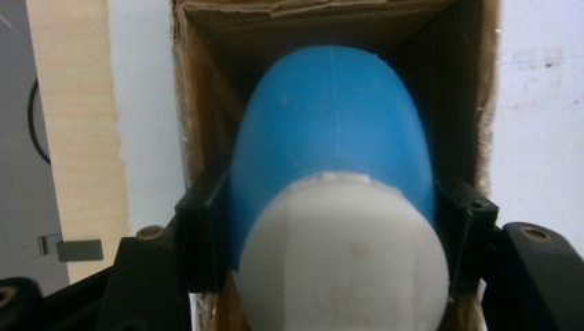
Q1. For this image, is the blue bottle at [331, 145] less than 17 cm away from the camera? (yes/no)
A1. yes

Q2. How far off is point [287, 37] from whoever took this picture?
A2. 11.7 cm

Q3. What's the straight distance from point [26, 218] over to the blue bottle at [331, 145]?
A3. 126.2 cm

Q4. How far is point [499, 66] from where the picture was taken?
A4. 24.5 cm

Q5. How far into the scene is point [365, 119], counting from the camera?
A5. 7.4 cm

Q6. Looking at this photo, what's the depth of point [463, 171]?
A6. 8.4 cm

